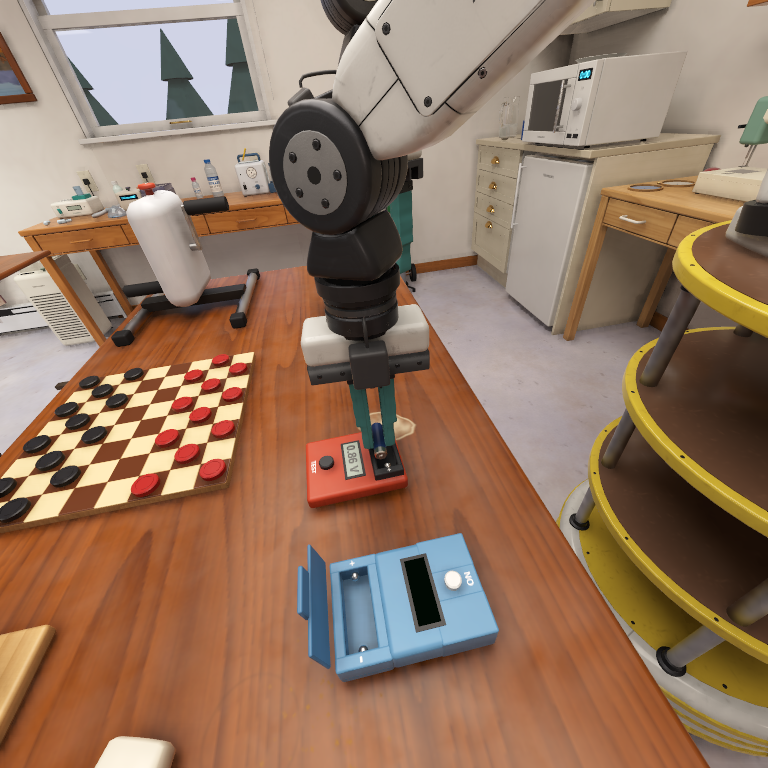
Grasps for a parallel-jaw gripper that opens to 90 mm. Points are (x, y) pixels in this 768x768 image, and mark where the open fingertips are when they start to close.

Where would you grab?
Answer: [[291, 610], [335, 599]]

